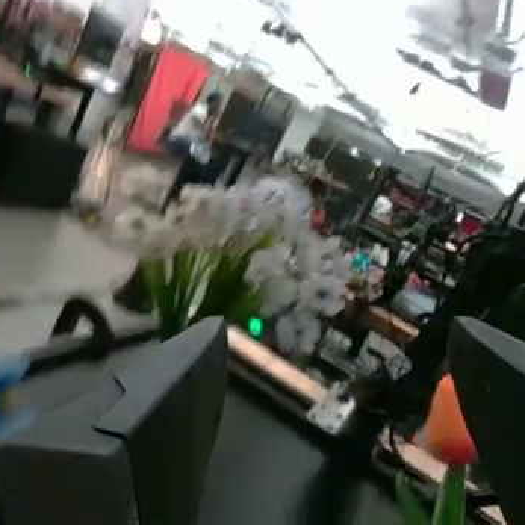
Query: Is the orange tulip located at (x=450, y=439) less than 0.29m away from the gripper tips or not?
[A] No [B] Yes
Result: [B]
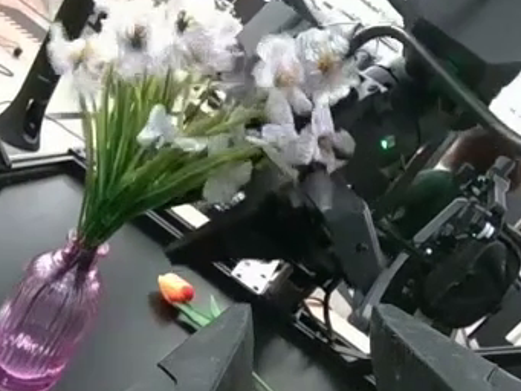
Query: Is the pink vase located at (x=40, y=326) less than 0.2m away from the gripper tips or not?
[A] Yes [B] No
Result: [B]
